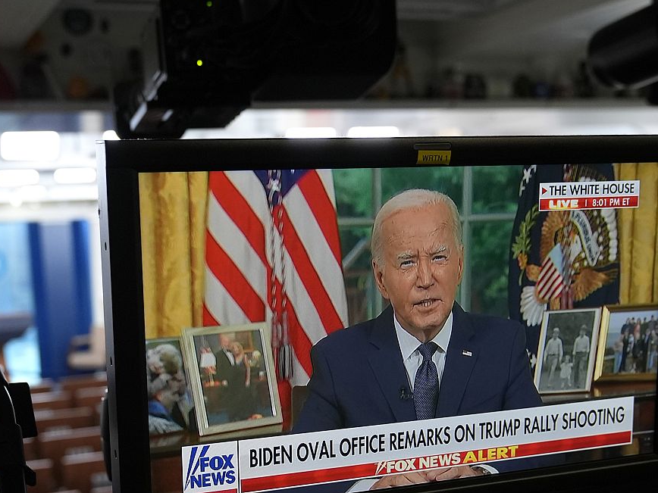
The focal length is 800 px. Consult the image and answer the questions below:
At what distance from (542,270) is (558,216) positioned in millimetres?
79

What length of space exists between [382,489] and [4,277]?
10461mm

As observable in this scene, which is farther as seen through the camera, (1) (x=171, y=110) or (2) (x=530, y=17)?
(2) (x=530, y=17)

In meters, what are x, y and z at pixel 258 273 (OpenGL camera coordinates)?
(-0.09, -0.03, -1.01)

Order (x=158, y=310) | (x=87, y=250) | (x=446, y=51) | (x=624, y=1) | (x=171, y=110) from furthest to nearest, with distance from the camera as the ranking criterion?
(x=87, y=250), (x=446, y=51), (x=624, y=1), (x=171, y=110), (x=158, y=310)

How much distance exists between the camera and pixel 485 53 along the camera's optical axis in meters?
4.20

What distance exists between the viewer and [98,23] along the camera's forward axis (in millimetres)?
3643

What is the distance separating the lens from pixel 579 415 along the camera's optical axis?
1.16 m

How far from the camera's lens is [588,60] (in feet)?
8.56

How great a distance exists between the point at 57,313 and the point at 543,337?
396 inches

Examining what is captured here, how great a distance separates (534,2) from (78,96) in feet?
6.80

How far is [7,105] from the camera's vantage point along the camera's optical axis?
3408 mm

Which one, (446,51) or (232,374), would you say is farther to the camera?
(446,51)

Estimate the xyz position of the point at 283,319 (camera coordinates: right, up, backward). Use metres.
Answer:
(-0.06, -0.09, -1.02)

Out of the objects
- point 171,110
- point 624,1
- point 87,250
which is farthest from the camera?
point 87,250

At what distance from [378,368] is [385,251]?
0.52 ft

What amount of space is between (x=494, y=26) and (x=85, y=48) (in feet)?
6.28

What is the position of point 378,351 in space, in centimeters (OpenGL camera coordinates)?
(7, -14, -106)

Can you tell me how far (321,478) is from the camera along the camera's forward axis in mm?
1054

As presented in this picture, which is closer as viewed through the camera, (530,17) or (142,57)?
(142,57)

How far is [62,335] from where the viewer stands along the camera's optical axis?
10417mm

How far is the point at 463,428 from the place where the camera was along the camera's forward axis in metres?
1.11

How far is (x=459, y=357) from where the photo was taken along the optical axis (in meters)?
1.10
